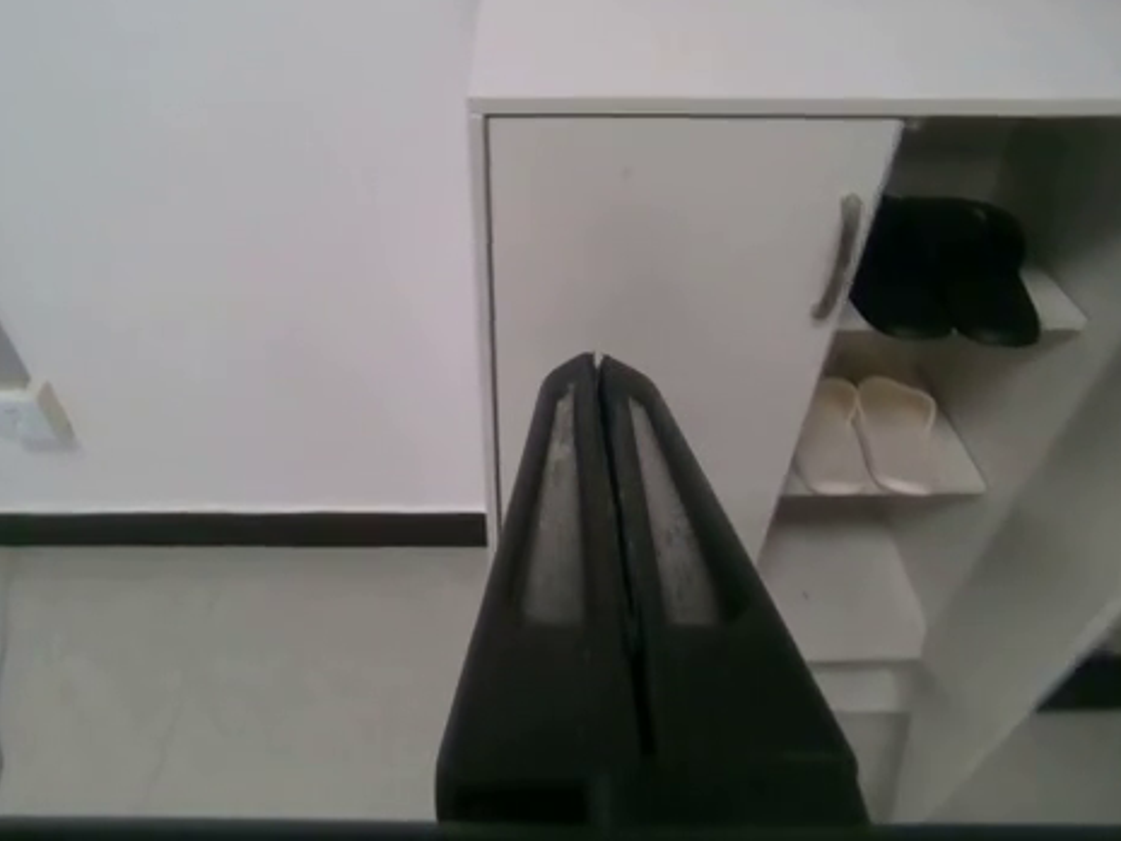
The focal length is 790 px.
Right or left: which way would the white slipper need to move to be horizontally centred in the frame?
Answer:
left
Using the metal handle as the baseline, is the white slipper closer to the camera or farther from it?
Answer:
farther
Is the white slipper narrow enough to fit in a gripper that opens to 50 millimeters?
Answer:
no
